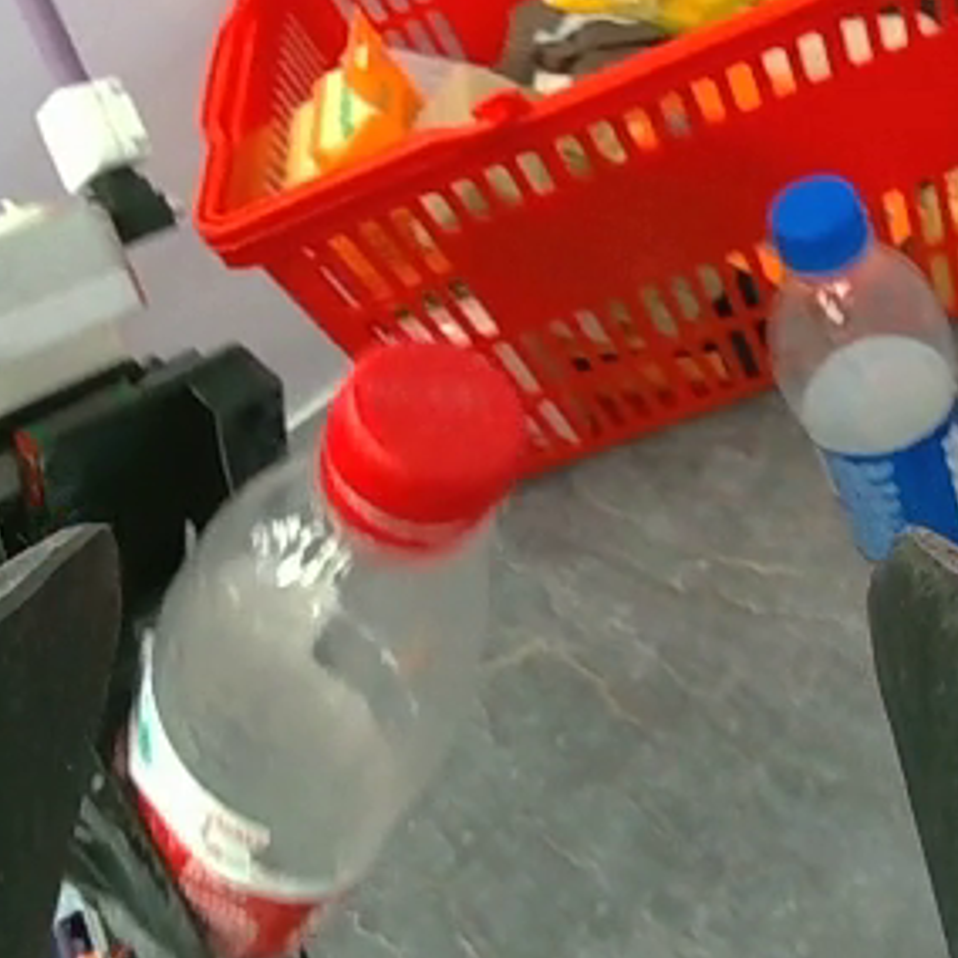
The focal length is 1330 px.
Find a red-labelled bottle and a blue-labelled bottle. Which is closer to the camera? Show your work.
Red-labelled bottle: at (318, 642), depth ≈ 23.9 cm
Blue-labelled bottle: at (865, 365), depth ≈ 44.8 cm
Depths: 23.9 < 44.8
Closer: red-labelled bottle
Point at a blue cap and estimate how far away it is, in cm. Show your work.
Location: (821, 220)
Endpoints: (770, 226), (868, 226)
Size in the image = 868 - 770 = 98 px
Actual size ≈ 3.1 cm
Depth = focal length × actual size / size in the image = 1330 × 3.1 / 98 = 42.1 cm
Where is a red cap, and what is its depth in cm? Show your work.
Location: (423, 446)
Endpoints: (423, 345), (423, 548)
Size in the image = 548 - 345 = 203 px
Actual size ≈ 3.3 cm
Depth = focal length × actual size / size in the image = 1330 × 3.3 / 203 = 21.6 cm
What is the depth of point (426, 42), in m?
0.835
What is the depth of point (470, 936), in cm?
56.9
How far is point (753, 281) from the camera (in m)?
0.645
